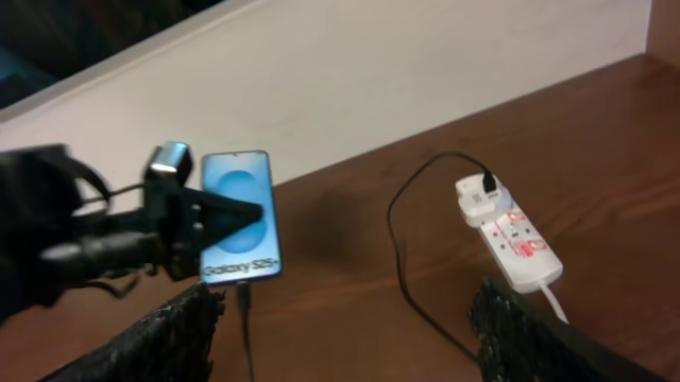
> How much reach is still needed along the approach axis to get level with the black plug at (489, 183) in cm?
The fingertips would draw level with the black plug at (489, 183) after a forward move of 37.2 cm.
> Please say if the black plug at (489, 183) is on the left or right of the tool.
To line up with the black plug at (489, 183), the gripper must shift right.
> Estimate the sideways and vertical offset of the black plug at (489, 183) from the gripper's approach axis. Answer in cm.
The sideways and vertical offset from the gripper's axis to the black plug at (489, 183) is 21.1 cm to the right and 12.0 cm down.
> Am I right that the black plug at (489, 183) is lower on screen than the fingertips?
No.
